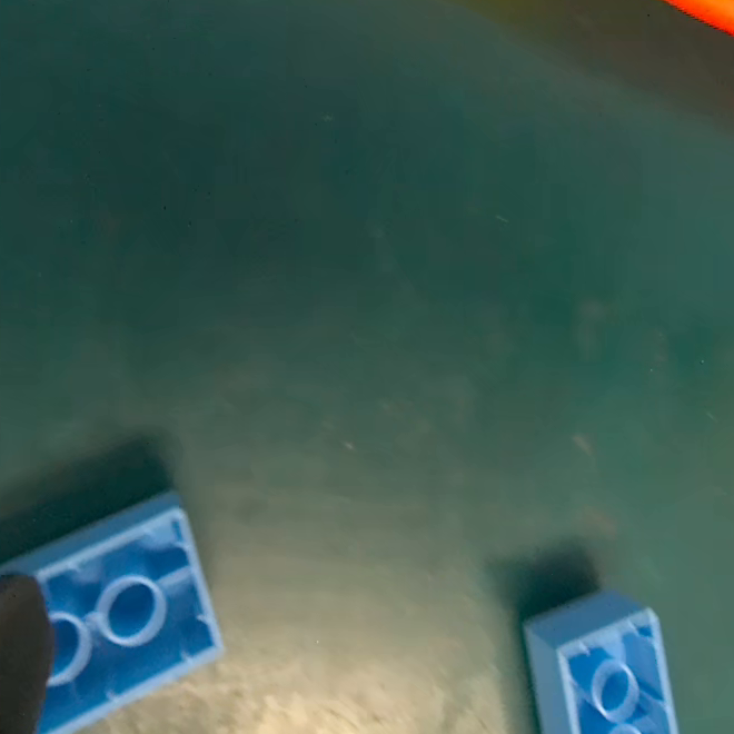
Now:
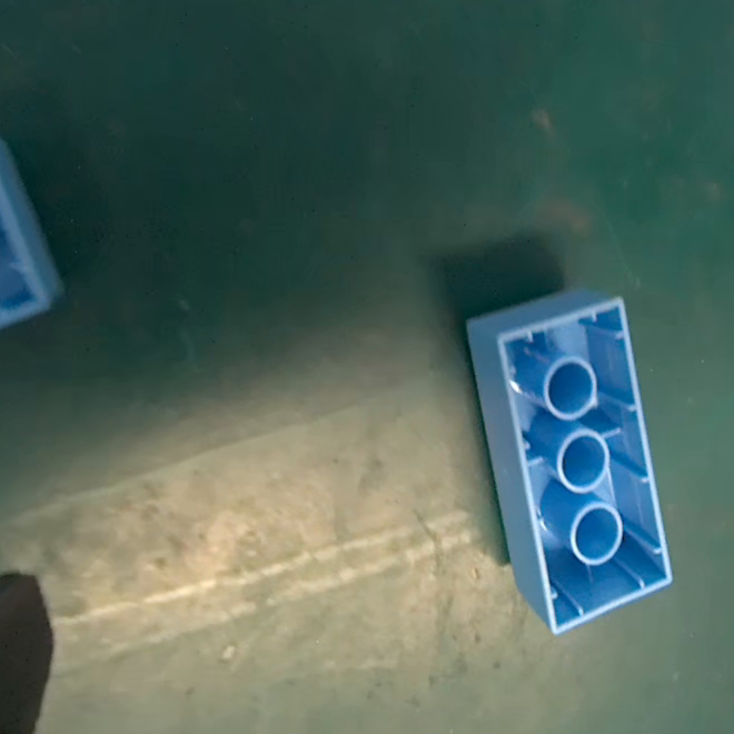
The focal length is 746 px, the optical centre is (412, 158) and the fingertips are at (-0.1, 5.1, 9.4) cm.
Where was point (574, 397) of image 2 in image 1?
[617, 696]
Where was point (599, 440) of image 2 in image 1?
out of view
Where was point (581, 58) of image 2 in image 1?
[609, 386]
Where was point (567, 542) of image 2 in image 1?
out of view
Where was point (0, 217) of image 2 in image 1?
[193, 578]
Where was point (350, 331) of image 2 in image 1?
[430, 634]
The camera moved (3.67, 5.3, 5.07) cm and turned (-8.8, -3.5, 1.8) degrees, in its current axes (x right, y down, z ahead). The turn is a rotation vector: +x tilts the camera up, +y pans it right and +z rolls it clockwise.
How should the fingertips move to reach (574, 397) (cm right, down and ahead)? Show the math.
Match in image 1: (617, 696)
Lens distortion: small, but non-square pixels can throw off triangulation
Depth ≈ 17.0 cm
Right of the camera ≈ 3.7 cm
Down from the camera ≈ 5.1 cm
Offset = (right, down, depth) - fingertips = (3.7, 5.1, 17.0) - (-0.1, 5.1, 9.4) = (3.8, 0.0, 7.6) cm
Would closing now pinch that exact spot? no
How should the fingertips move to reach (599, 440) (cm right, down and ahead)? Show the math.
Match in image 1: out of view, so can't triangulate
Depth ≈ 17.0 cm
Right of the camera ≈ 4.3 cm
Down from the camera ≈ 6.0 cm
Offset = (right, down, depth) - fingertips = (4.3, 6.0, 17.0) - (-0.1, 5.1, 9.4) = (4.4, 0.9, 7.6) cm
Would closing now pinch that exact spot? no
